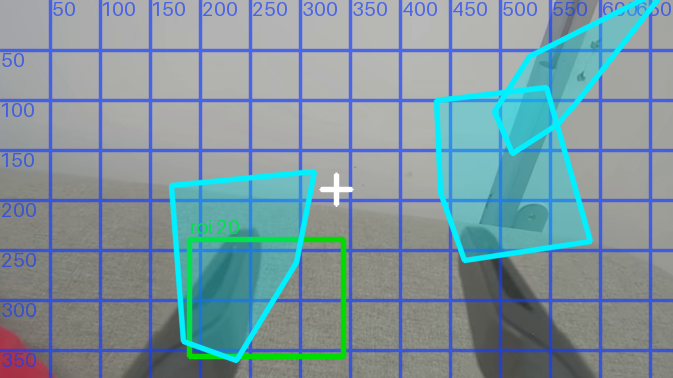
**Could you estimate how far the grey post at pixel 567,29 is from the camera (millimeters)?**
500 mm

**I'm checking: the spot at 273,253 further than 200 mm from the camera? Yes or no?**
yes

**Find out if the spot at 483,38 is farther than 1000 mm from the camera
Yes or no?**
no

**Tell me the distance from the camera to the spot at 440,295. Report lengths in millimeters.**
345 mm

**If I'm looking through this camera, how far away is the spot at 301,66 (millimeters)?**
513 mm

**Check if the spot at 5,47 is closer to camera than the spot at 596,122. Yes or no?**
yes

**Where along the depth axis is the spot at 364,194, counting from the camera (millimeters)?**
607 mm

